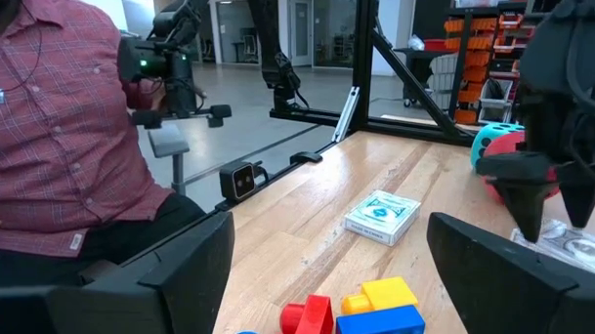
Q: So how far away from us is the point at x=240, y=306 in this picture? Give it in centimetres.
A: 28.8 cm
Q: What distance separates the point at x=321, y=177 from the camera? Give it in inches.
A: 21.5 in
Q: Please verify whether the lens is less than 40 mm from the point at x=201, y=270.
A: nope
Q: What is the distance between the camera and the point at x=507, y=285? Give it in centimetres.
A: 6.9 cm
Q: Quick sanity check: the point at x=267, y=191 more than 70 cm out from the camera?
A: nope
